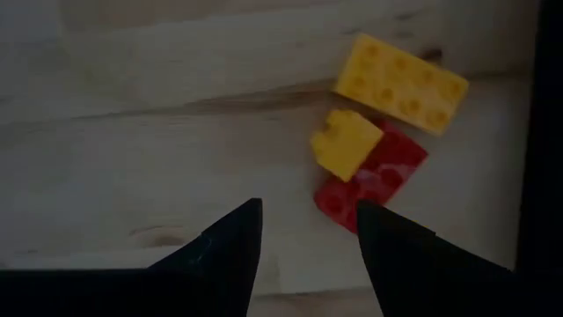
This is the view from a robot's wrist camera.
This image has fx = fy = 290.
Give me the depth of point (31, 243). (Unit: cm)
19.7

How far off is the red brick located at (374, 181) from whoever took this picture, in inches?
6.4

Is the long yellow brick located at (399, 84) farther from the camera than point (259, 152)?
No.

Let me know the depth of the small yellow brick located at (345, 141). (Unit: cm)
15.2

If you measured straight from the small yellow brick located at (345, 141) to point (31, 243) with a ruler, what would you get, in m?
0.225

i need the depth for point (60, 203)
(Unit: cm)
18.9

